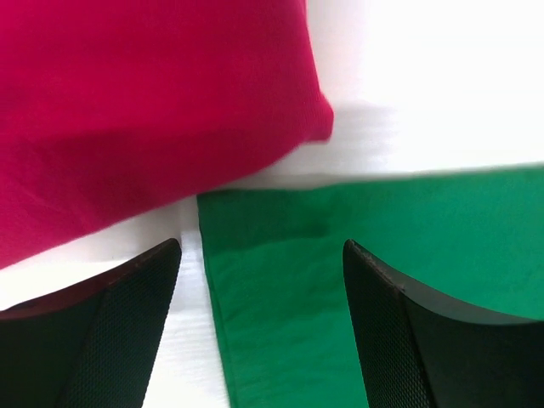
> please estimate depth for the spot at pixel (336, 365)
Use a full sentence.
The range from the camera to the spot at pixel (336, 365) is 0.195 meters.
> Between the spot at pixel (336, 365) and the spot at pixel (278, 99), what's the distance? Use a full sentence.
The Euclidean distance from the spot at pixel (336, 365) to the spot at pixel (278, 99) measures 0.161 meters.
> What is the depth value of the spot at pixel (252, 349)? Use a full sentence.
The range from the camera to the spot at pixel (252, 349) is 0.180 meters.
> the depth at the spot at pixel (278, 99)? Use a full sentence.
The picture puts the spot at pixel (278, 99) at a depth of 0.103 meters.
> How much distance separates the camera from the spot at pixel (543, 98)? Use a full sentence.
Measured from the camera, the spot at pixel (543, 98) is 0.150 meters away.
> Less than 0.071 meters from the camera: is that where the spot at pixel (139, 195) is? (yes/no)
no
